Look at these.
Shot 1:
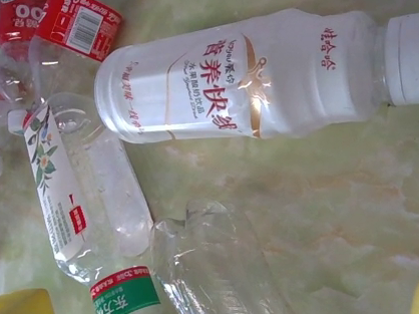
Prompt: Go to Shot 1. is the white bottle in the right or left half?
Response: Right.

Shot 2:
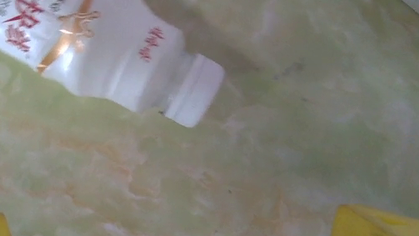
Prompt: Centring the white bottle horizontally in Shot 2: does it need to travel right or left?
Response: Right.

